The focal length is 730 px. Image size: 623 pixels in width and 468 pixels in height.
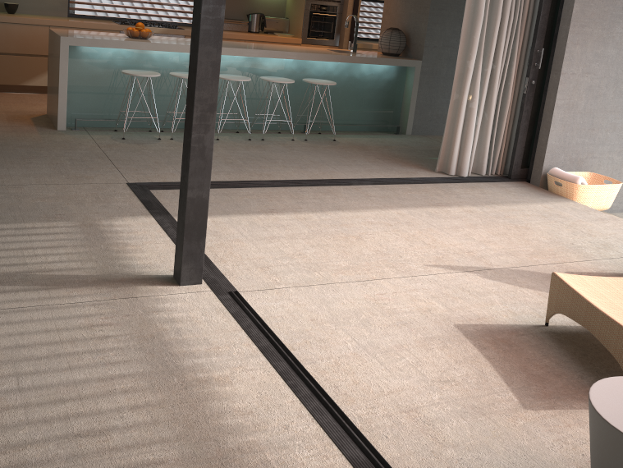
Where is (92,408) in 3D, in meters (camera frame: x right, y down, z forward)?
(-0.80, 0.63, 2.71)

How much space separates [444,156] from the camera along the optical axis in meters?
6.95

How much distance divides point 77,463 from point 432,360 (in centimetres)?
165

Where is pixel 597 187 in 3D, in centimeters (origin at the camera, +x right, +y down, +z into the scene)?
(260, -43, 667)

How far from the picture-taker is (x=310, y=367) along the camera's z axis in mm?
3222

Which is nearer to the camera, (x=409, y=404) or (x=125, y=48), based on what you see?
(x=409, y=404)

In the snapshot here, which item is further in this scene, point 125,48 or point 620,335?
point 125,48

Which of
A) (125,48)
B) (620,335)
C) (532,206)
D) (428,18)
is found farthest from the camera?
(428,18)

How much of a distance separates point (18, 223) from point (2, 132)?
254 cm

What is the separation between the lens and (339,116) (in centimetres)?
840

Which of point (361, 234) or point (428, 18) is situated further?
point (428, 18)

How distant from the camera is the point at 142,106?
7317 millimetres

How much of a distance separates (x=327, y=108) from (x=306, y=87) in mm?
380

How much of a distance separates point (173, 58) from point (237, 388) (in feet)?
16.7

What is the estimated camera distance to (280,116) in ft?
25.7

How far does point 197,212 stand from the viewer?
3.71 meters

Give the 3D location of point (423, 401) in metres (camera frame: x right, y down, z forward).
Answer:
(0.46, 0.68, 3.08)

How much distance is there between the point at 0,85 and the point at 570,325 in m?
7.11

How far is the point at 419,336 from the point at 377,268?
2.81 feet

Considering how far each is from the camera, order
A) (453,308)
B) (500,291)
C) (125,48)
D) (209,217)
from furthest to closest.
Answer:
(125,48)
(209,217)
(500,291)
(453,308)

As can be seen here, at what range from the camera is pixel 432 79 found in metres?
8.61

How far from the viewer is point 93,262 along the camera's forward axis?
3968mm

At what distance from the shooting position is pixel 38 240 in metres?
4.16
